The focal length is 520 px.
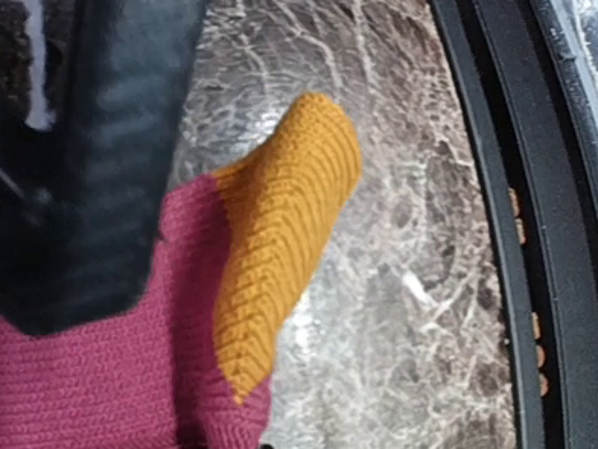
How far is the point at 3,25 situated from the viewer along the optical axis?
10.6cm

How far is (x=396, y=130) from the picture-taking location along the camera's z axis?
0.133 metres

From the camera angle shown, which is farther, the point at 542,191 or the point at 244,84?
the point at 542,191

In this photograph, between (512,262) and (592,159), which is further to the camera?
(592,159)

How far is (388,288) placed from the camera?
4.83 inches

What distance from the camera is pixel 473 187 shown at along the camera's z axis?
137 millimetres

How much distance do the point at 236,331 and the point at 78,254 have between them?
0.105ft

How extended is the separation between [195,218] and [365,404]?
58mm

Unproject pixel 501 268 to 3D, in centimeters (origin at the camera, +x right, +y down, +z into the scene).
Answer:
(5.5, 1.2, 13.5)

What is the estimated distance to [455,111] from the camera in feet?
0.462

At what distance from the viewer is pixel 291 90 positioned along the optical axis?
12.6 cm

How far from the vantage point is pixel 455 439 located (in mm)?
120

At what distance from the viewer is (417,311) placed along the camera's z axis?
12.4 centimetres

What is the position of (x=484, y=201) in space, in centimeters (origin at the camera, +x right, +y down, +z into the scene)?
(5.1, -0.6, 13.7)

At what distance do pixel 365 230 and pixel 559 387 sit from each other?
3.00 inches

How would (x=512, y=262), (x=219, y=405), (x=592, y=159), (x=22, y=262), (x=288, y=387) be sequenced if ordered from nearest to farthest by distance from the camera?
(x=22, y=262) < (x=219, y=405) < (x=288, y=387) < (x=512, y=262) < (x=592, y=159)

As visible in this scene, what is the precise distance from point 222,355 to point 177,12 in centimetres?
5.5

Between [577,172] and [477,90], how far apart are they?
0.145 feet

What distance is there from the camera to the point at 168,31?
54mm

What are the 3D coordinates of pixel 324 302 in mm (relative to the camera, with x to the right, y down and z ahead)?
(6, 17, 117)

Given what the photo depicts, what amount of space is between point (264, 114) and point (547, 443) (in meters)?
0.120

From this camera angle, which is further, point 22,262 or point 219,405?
point 219,405

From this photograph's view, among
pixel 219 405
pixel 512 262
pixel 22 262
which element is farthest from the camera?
pixel 512 262
